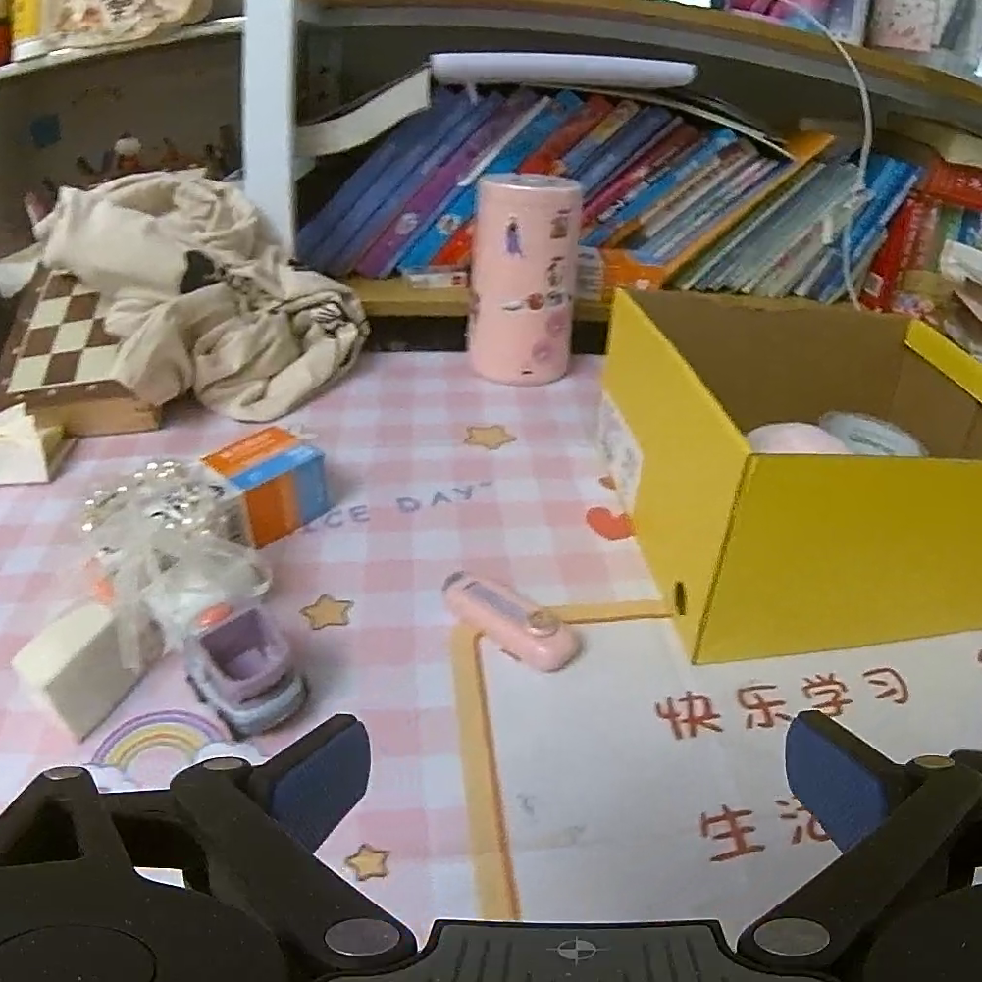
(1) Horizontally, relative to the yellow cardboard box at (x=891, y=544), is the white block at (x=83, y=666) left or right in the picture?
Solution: Left.
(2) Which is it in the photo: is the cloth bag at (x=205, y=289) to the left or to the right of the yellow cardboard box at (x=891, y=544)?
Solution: Left.
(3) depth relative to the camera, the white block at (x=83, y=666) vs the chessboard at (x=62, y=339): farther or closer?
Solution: Closer.
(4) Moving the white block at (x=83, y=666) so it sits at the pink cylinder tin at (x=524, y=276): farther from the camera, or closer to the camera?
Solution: Farther.
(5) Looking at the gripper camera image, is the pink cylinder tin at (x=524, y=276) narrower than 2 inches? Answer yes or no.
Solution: No.
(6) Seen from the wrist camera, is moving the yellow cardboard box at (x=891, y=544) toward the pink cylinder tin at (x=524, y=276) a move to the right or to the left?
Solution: Left.
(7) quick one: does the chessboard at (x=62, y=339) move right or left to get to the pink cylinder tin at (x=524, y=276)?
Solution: Right.
